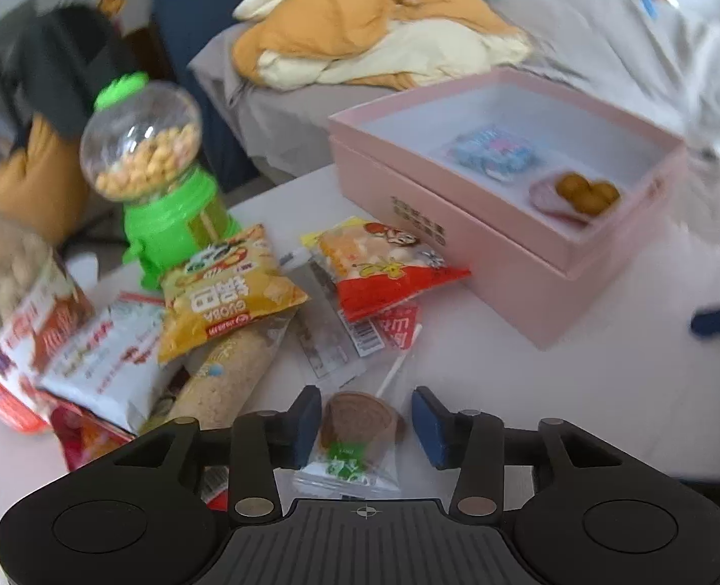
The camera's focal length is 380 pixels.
How far is point (286, 399) from where the picture was taken? In inches, please. Leave out the unit. 6.7
Estimate how far from the lens point (400, 451) is. In inches, please. Leave out the unit. 5.7
point (226, 413) further from lens than point (105, 263)
(yes/no) no
Need the farther of point (591, 416) and point (264, 138) from the camera. point (264, 138)
Estimate the distance between the camera and point (139, 159). In inches, please. Leave out the unit. 7.4
